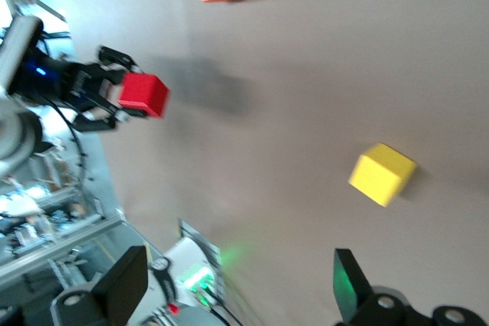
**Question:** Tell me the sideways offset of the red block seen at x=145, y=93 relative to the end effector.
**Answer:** left 16.2 cm

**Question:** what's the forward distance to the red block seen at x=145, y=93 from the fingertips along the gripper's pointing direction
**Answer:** 31.5 cm

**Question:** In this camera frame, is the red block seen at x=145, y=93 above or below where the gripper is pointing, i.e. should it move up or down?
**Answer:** up

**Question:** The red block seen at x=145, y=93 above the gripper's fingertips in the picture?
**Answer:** yes

